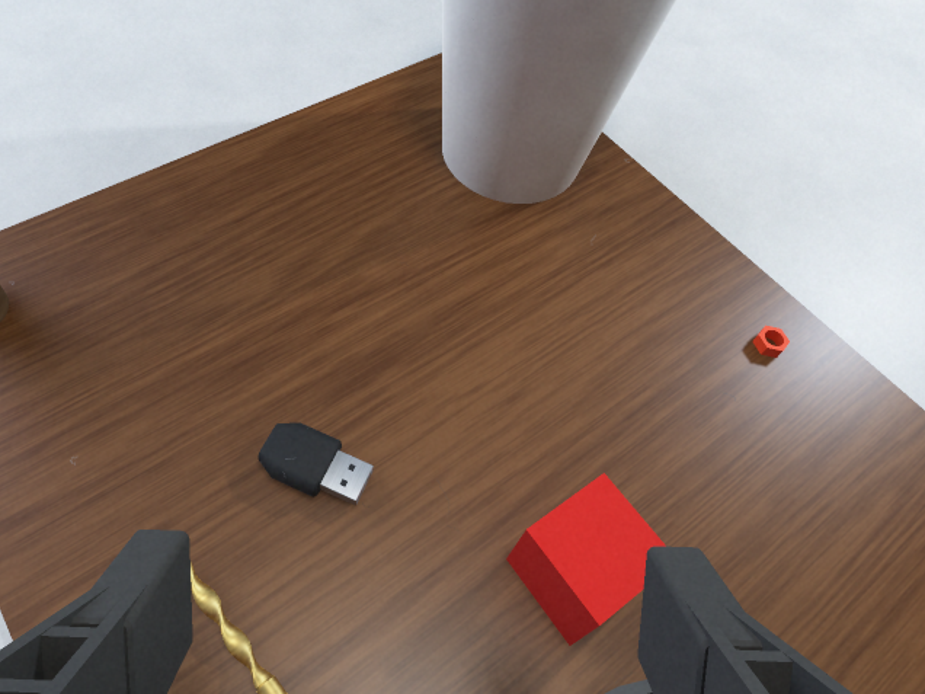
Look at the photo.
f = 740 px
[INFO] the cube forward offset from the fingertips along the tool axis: 7.4cm
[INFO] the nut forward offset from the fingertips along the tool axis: 16.0cm
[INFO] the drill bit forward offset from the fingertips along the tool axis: 7.3cm
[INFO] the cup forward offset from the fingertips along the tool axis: 13.0cm
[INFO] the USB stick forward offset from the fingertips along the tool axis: 10.4cm
